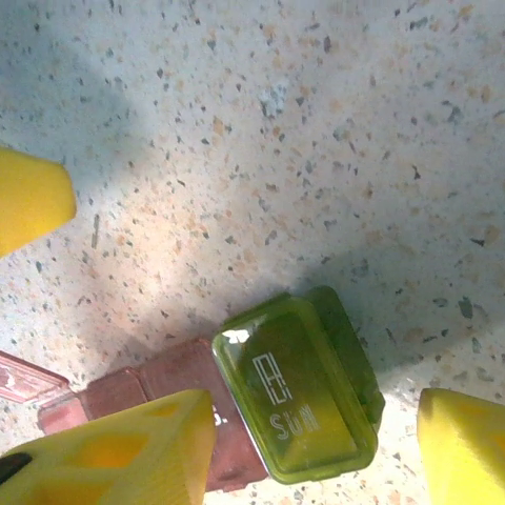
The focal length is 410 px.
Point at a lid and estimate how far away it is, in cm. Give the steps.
Pixel: (312, 431)
Edges: (255, 309), (333, 476)
Size in the image = sqrt((333 - 255)^2 + (476 - 309)^2) = 184 px
True size: about 4.1 cm
Distance = focal length * true size / size in the image = 410 * 4.1 / 184 = 9.1 cm
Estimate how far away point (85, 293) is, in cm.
15.1
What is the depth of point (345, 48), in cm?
10.1
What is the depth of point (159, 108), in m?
0.126
